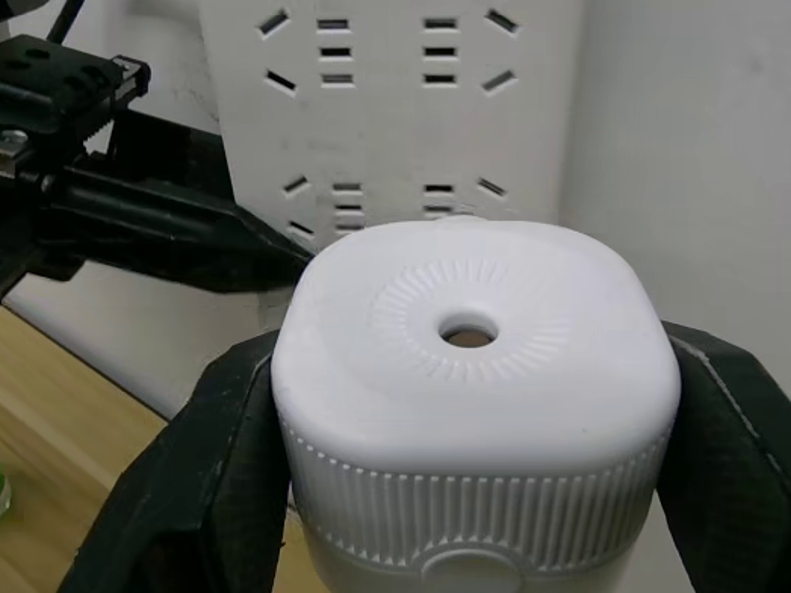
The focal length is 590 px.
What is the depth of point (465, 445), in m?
0.067
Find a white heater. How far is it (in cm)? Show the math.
Location: (472, 374)
Edge pixels: (282, 425), (672, 425)
Size in pixels = 672 - 282 = 390 px
Real size ≈ 4.8 cm
Distance from the camera = focal length · real size / size in pixels = 590 · 4.8 / 390 = 7.3 cm
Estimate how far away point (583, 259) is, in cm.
9.7
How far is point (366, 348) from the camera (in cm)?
7.9
